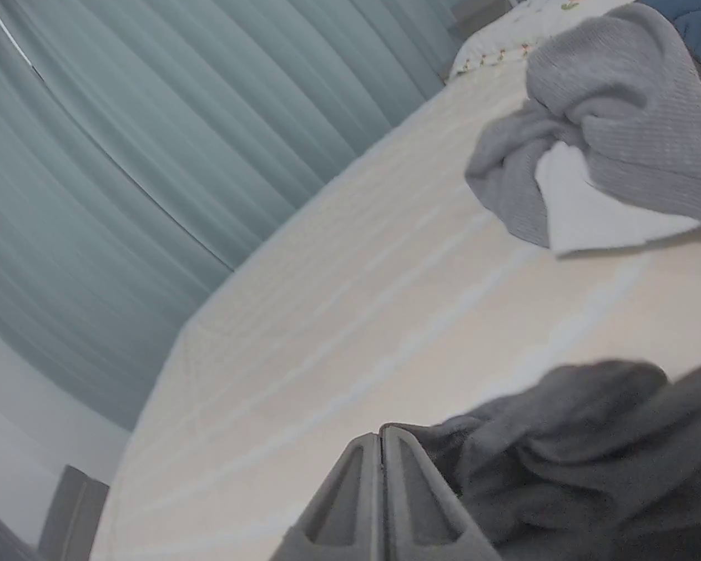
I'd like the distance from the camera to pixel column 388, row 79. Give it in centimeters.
109.5cm.
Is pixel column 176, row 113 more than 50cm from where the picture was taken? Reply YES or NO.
YES.
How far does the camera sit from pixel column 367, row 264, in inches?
14.1in.
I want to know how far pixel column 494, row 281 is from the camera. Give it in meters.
0.201m.
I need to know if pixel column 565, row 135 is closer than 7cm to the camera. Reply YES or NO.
NO.
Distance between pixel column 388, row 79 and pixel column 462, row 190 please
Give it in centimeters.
108.9cm.
